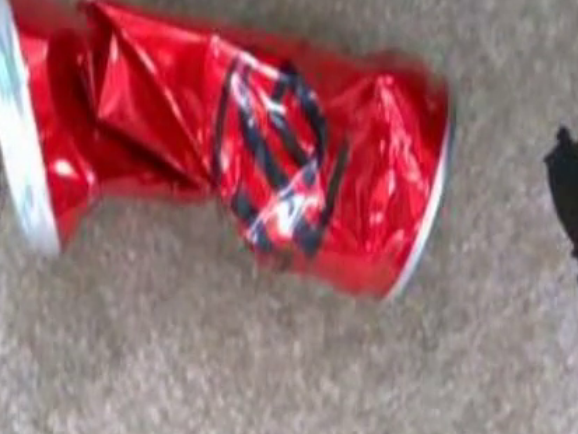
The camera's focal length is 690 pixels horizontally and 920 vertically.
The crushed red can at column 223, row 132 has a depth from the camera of 0.170 m.
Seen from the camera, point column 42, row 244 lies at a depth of 0.161 m.
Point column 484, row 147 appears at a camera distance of 0.237 m.
